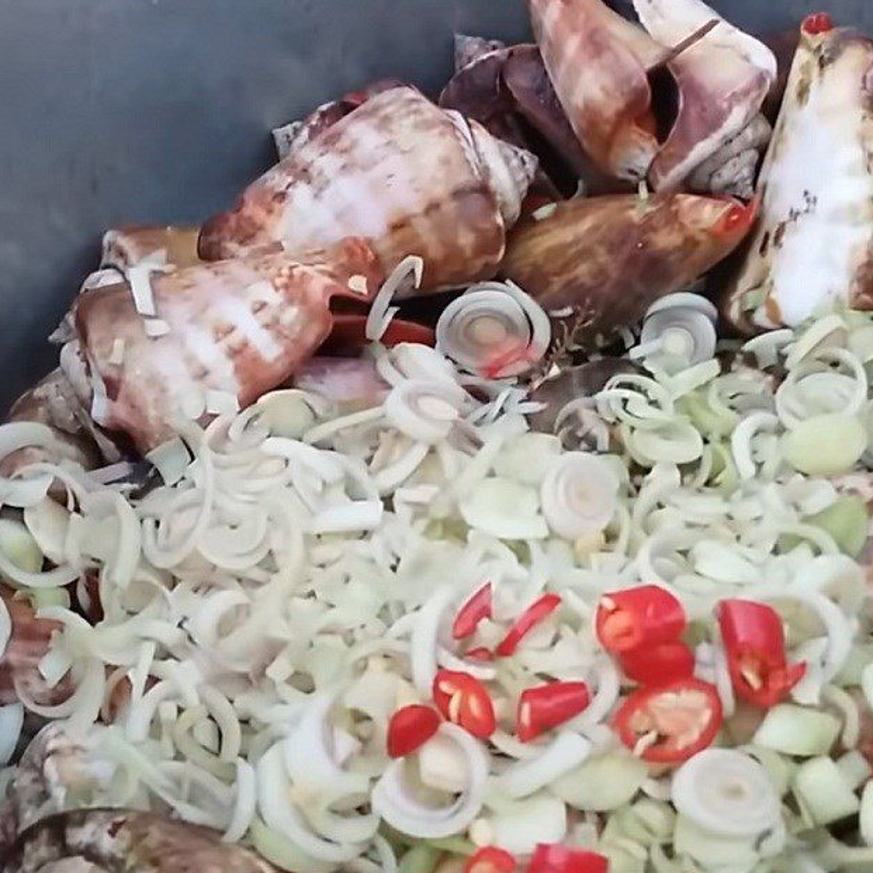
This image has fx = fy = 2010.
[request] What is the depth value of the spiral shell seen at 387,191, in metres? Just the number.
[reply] 0.349
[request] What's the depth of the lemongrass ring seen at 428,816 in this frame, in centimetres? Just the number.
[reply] 28.9
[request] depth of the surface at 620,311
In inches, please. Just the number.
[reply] 14.1
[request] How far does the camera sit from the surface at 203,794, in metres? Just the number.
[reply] 0.298
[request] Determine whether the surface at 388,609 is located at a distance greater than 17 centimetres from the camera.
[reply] Yes.
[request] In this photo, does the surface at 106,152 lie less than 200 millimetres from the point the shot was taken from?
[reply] No.
